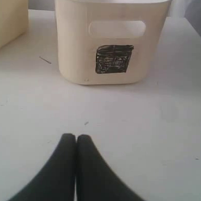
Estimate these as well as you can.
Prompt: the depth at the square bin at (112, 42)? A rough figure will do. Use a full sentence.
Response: The picture puts the square bin at (112, 42) at a depth of 374 millimeters.

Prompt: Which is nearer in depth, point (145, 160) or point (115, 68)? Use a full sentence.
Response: From the camera's viewpoint, the closer of point (145, 160) and point (115, 68) is point (145, 160).

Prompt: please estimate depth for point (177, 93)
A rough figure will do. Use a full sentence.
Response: Point (177, 93) is at a depth of 456 millimeters.

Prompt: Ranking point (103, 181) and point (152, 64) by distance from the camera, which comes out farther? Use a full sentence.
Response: Between point (103, 181) and point (152, 64), the object deeper in the scene is point (152, 64).

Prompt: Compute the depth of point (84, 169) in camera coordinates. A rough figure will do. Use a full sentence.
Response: The distance from the camera to point (84, 169) is 86 millimeters.

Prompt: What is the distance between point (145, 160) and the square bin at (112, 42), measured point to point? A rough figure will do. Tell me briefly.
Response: Straight-line distance, point (145, 160) to the square bin at (112, 42): 169 millimeters.

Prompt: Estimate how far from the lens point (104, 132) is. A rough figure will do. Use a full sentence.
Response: From the lens, point (104, 132) is about 362 millimeters away.

